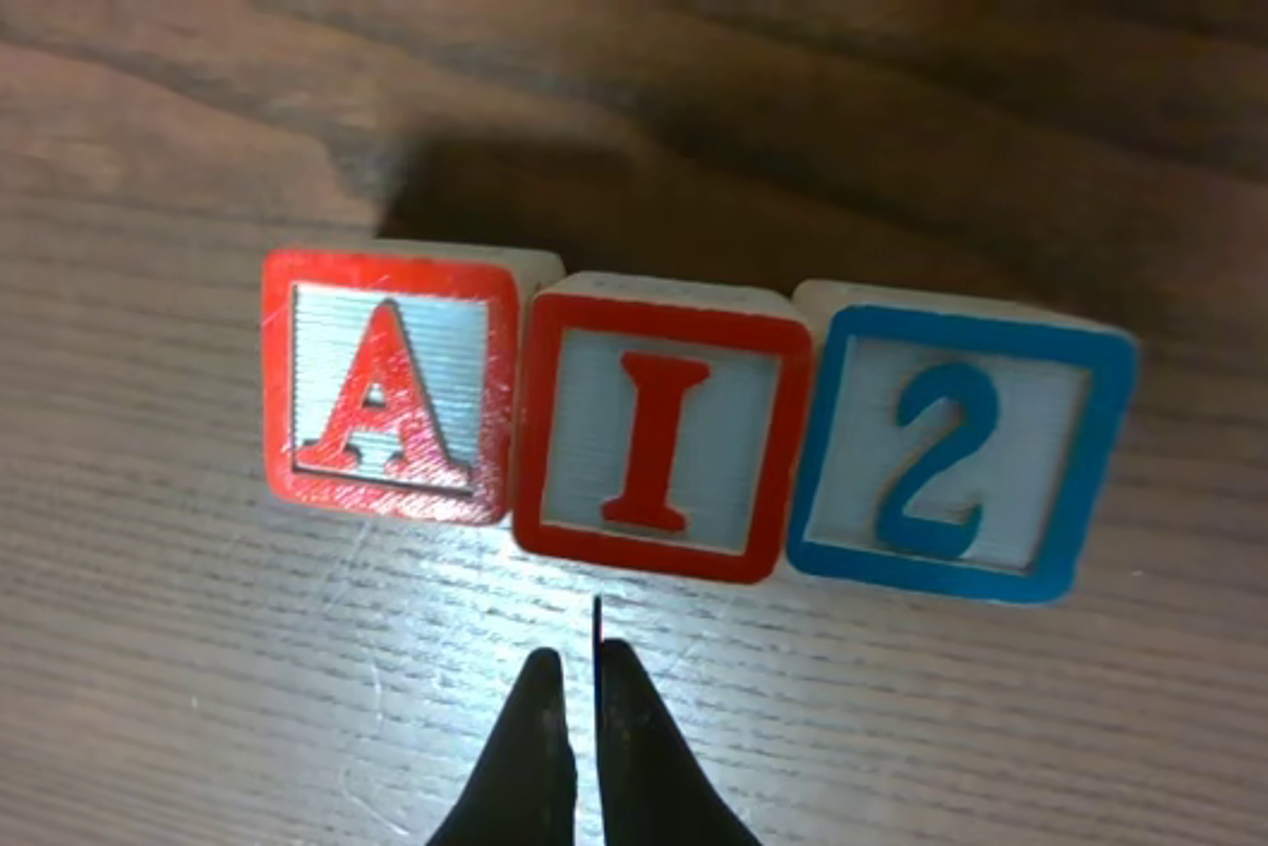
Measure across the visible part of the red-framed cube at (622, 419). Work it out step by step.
Real size ~ 2.9 cm
Edges: (523, 406), (798, 442)
Apparent size = sqrt((798 - 523)**2 + (442 - 406)**2) = 277 px
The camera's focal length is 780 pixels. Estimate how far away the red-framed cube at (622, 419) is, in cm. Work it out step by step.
Distance from the camera = focal length * real size / apparent size = 780 * 2.9 / 277 = 8.2 cm
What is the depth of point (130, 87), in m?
0.113
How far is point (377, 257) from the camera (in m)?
0.084
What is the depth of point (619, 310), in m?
0.080
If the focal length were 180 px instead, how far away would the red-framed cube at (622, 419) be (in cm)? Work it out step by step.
Distance from the camera = focal length * real size / apparent size = 180 * 2.9 / 277 = 1.9 cm
